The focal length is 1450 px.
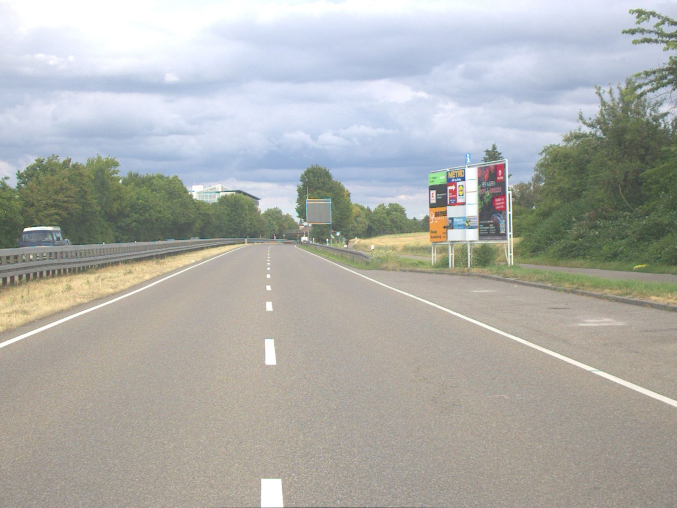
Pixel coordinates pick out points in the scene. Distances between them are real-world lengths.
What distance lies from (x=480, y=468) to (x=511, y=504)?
3.77ft

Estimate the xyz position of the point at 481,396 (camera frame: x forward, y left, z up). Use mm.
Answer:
(13367, -1320, -1307)

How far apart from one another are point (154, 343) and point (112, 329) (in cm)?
292

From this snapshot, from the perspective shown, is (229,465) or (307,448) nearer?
(229,465)

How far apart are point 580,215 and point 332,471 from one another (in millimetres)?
61562

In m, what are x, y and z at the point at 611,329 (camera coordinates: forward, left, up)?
(22.43, -4.21, -1.16)

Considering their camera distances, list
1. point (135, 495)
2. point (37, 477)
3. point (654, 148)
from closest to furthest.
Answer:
point (135, 495), point (37, 477), point (654, 148)

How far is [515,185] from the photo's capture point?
169 feet

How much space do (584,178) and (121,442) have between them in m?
65.3

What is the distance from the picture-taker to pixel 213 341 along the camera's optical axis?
19.9 metres

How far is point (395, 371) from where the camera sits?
1587cm

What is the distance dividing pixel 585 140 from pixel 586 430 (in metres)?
64.3

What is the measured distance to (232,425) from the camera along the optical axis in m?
11.5

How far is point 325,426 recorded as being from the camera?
11.5 metres

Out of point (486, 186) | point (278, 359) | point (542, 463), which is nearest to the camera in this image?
point (542, 463)

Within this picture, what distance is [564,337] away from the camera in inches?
822

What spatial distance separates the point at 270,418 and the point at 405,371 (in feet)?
13.8

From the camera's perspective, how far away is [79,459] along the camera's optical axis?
31.5ft

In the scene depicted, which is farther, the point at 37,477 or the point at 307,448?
the point at 307,448

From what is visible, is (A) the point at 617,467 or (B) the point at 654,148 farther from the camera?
(B) the point at 654,148

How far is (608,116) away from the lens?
210ft

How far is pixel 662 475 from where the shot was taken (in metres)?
8.98

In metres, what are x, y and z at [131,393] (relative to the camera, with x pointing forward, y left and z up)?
(13.59, 1.94, -1.30)
